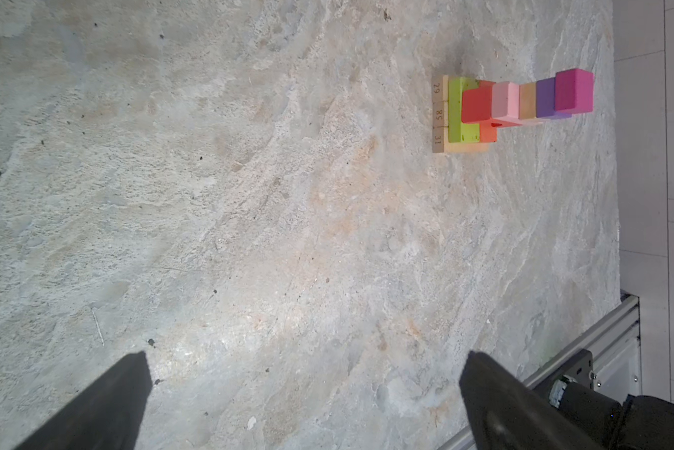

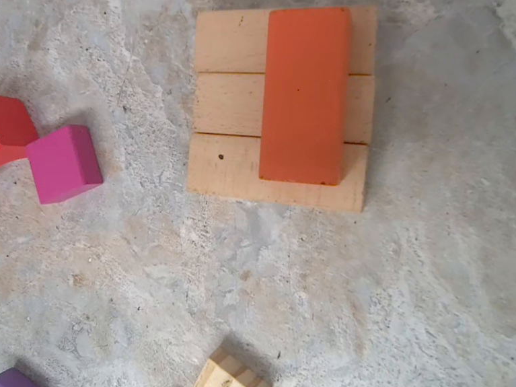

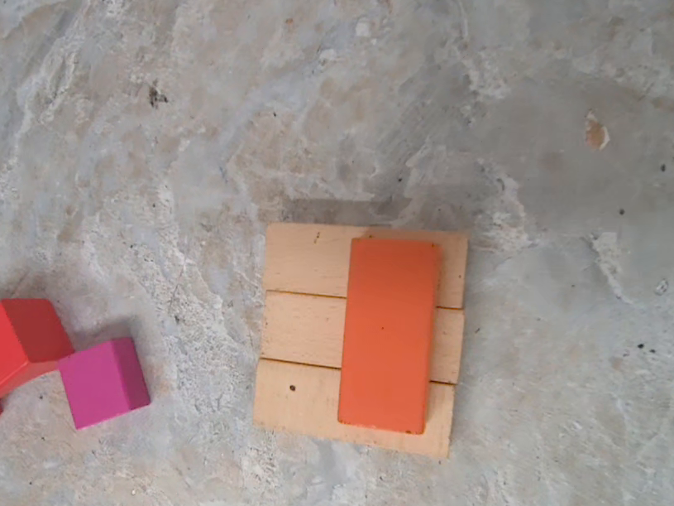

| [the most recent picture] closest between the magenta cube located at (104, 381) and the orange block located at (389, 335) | the orange block |
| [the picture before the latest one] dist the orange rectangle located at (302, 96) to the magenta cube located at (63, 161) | 12.3 cm |
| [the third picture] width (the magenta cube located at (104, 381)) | 3.4 cm |
